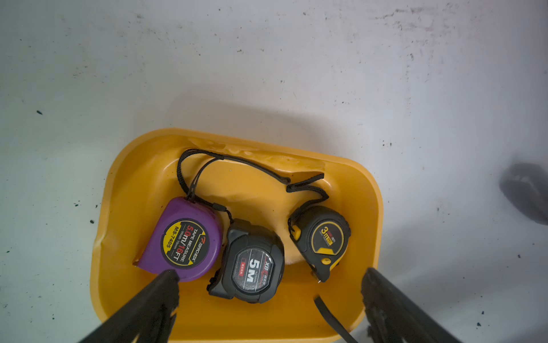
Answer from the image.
| the box at pixel <376, 213> distance from viewpoint | 19.1 cm. |
| depth at the point at <76, 115> | 19.5 cm. |
| the point at <393, 303> depth (from camera) | 7.2 cm. |
| lens-to-point at <340, 46> distance | 25.5 cm. |
| the point at <365, 230> camera distance | 20.2 cm. |
| the point at <86, 320> depth from viewpoint | 19.7 cm. |
| the point at <228, 212>–the box at pixel <376, 213> distance | 15.5 cm. |
| measured depth of the point at <228, 212> | 21.5 cm. |
